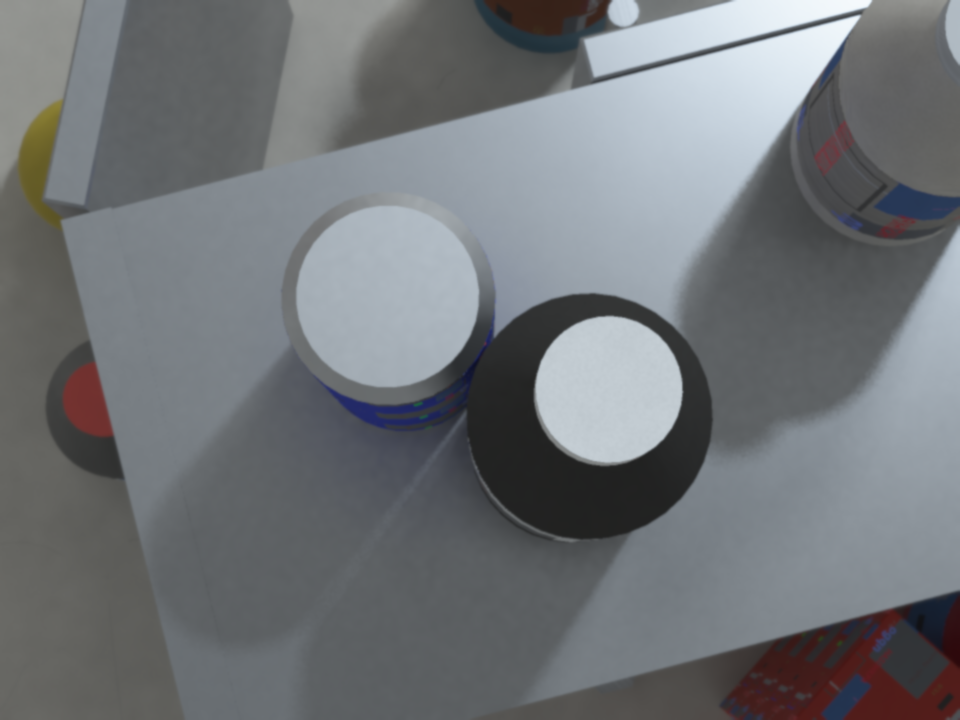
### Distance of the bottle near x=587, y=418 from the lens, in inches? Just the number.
19.5

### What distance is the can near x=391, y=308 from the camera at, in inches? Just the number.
23.4

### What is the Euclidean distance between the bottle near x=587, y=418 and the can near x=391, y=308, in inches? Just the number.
4.4

